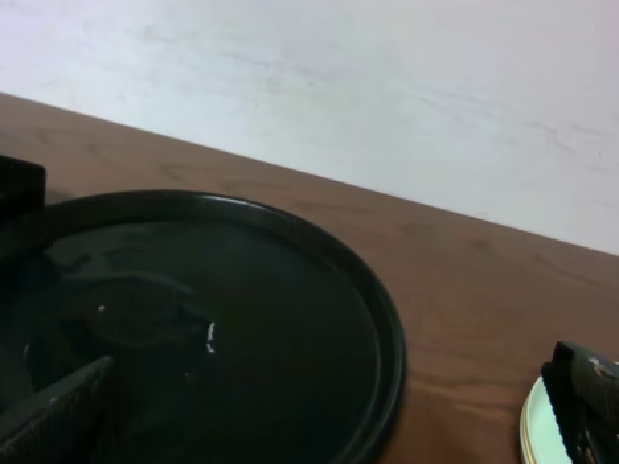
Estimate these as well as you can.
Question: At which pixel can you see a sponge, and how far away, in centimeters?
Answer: No sponge in view, so I can't say.

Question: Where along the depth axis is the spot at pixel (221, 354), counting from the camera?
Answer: Around 31.4 centimetres.

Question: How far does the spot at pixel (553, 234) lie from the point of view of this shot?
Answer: About 58.2 centimetres from the camera.

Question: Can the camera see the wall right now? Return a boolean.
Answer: true

